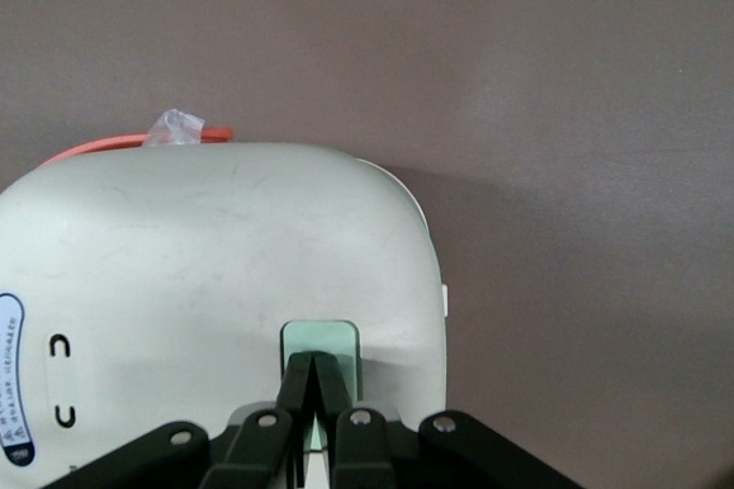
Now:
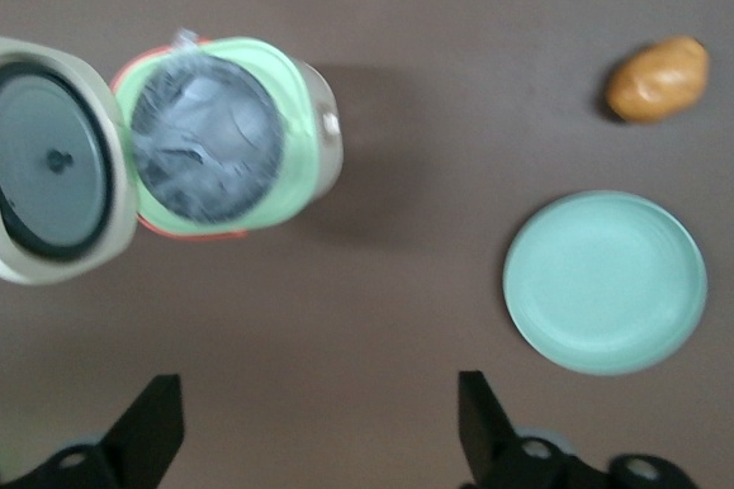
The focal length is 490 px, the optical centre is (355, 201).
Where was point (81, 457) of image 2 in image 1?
on the gripper
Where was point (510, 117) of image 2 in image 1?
[720, 301]
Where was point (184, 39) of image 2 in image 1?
[167, 133]
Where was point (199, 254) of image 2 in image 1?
hidden
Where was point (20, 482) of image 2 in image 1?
on the gripper
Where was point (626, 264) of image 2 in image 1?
out of view
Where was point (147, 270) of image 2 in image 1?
hidden
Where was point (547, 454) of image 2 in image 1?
on the gripper
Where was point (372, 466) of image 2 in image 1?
out of view
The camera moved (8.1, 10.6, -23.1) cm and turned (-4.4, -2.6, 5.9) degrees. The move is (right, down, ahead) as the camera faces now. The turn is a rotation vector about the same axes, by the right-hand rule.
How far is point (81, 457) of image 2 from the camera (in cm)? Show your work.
Match in image 1: it moves with the camera, so can't triangulate
Depth ~ 9.4 cm
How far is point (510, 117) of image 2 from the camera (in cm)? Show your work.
Match in image 1: (720, 301)
Lens distortion: small
Without the rotation = (720, 301) rotated by (4.4, 2.6, -5.9) degrees = (759, 225)
Disparity in x = 759 - 510 = 249 px
Pixels from centre = 759 - 355 = 404 px
Depth = (focal length * move right - pixels from centre * move ahead) / disparity = (490 * 8.1 - 404 * (-23.1)) / 249 = (3969 - (-9332.4)) / 249 = 13301.4 / 249 = 53.4 cm
